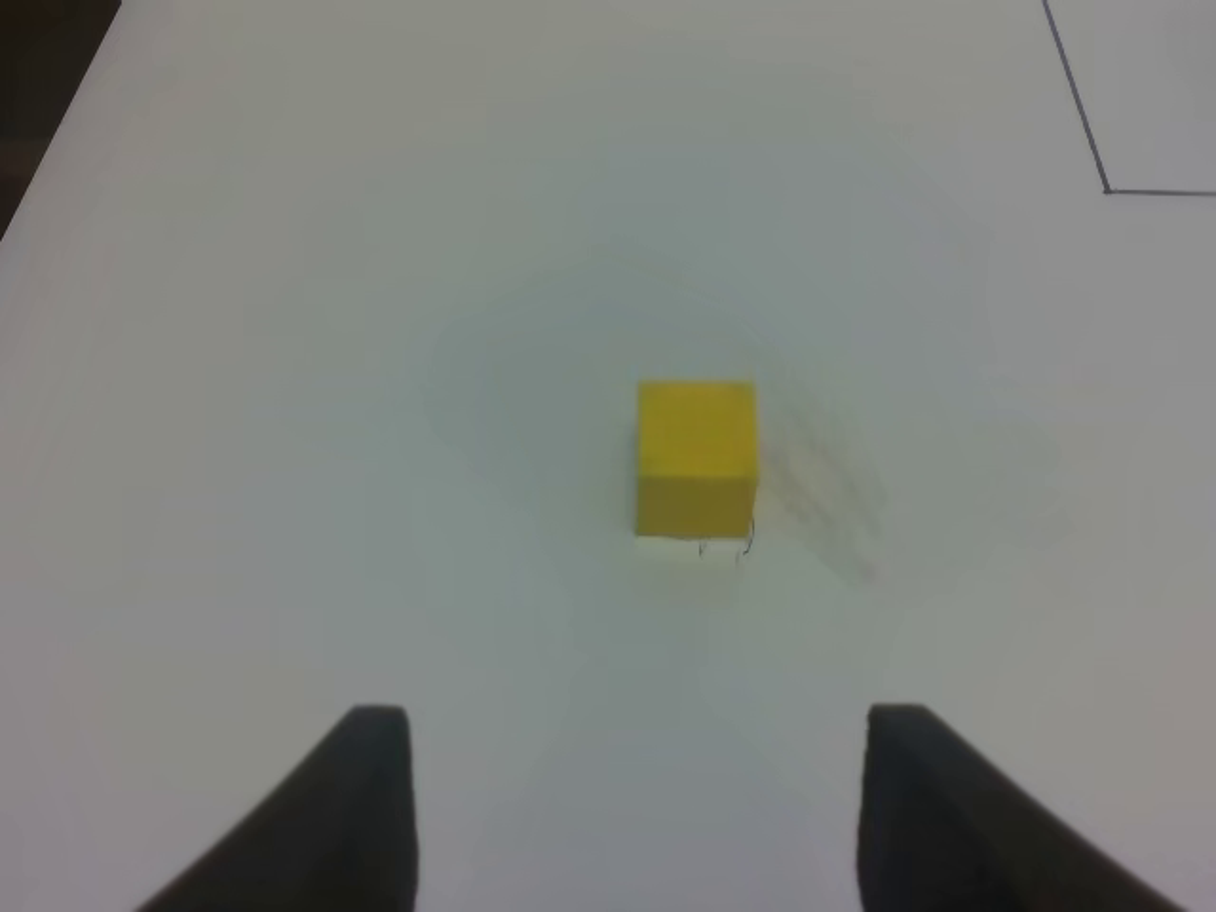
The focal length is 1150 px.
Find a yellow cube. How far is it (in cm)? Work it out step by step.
Position in the image: (698, 464)
Opposite edges: (697, 382), (697, 538)
Apparent span = 538 - 382 = 156 px
Physical span: about 5.3 cm
Distance = focal length * physical span / apparent span = 1150 * 5.3 / 156 = 39.1 cm
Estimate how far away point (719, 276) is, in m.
0.47
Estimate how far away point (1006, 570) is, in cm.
39.3
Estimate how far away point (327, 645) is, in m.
0.38
